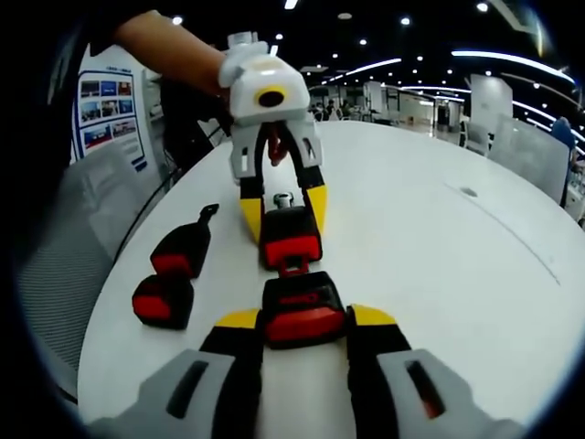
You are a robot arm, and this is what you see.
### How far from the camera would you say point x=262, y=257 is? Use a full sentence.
The estimated depth of point x=262, y=257 from the camera is 183 millimeters.

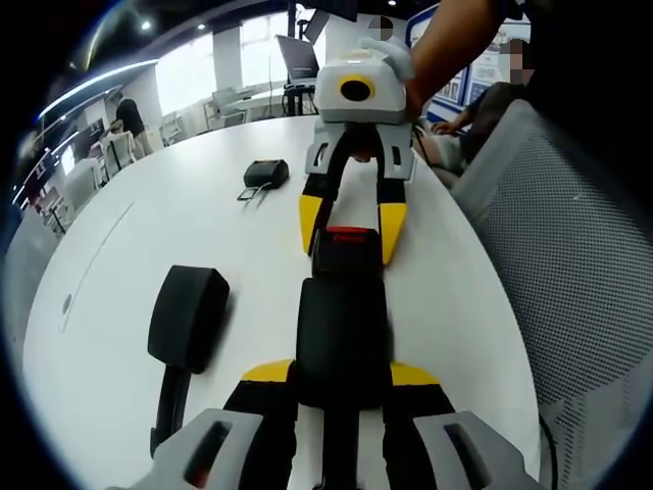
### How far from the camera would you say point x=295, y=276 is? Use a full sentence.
The estimated depth of point x=295, y=276 from the camera is 166 millimeters.

